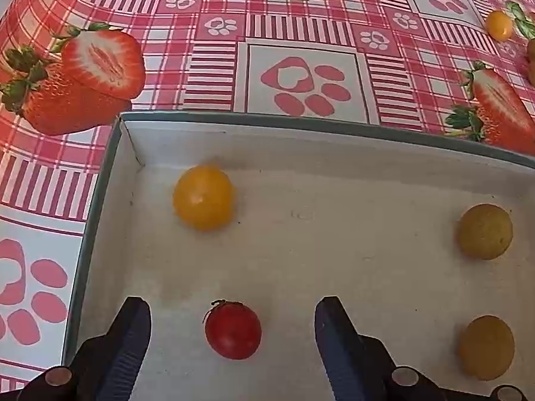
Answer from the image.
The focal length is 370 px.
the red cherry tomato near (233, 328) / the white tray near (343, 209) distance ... 72mm
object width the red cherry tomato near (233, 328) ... 20mm
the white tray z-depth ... 156mm
